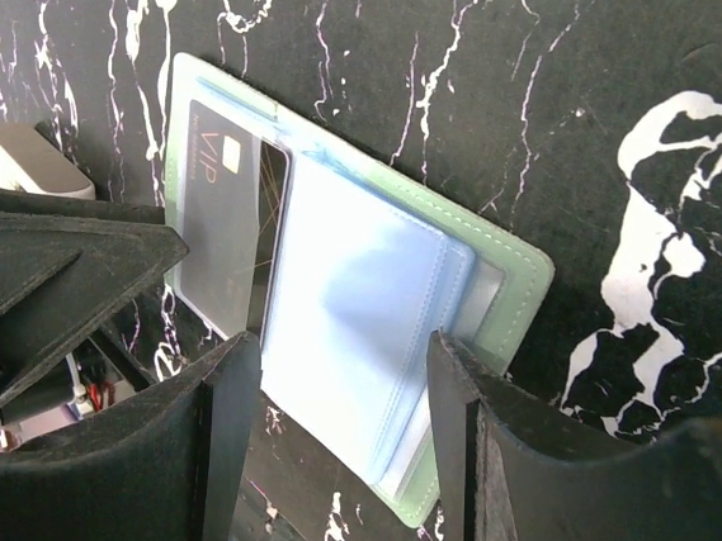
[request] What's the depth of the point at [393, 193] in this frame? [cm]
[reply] Around 15.3 centimeters.
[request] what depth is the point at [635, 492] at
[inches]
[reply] Maybe 1.6 inches.
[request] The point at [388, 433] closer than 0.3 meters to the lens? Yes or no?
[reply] yes
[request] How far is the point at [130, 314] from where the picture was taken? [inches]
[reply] About 12.6 inches.
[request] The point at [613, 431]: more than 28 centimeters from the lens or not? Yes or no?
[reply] no
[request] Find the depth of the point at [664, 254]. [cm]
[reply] The point at [664, 254] sits about 11.0 centimeters away.
